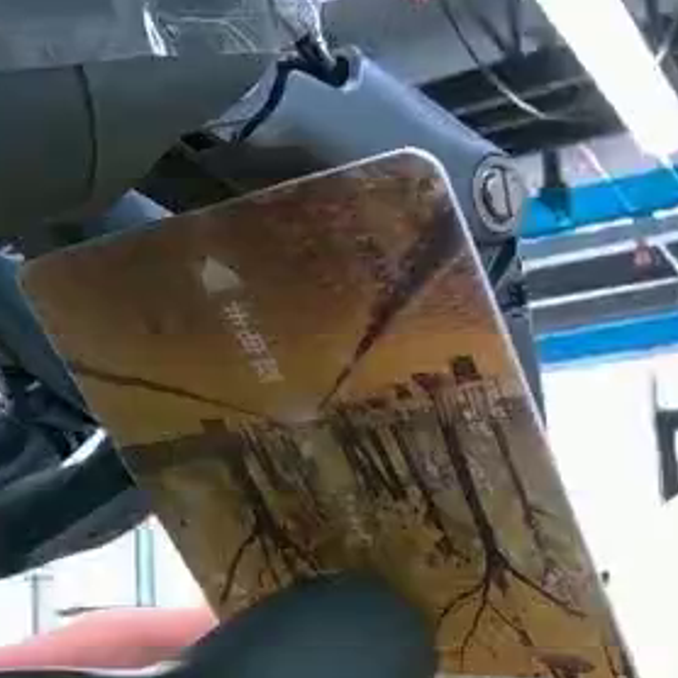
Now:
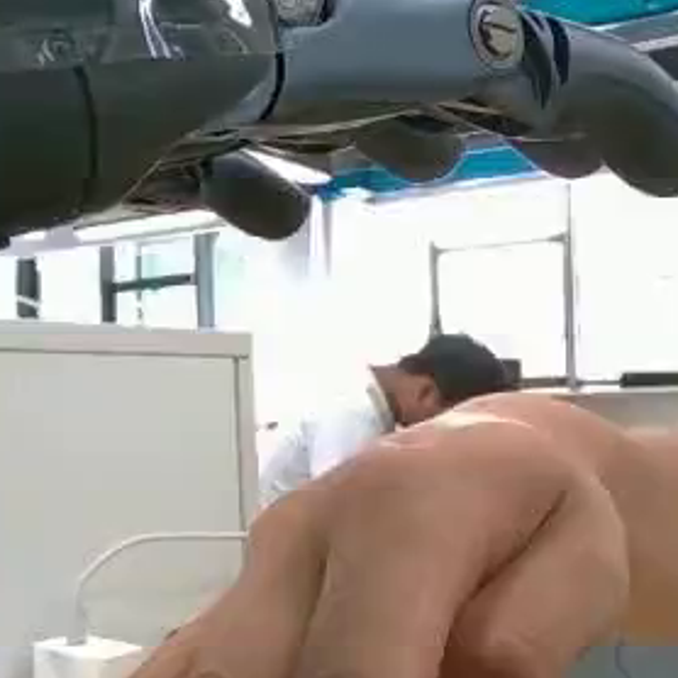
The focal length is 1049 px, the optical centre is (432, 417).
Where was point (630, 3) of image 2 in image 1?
[543, 221]
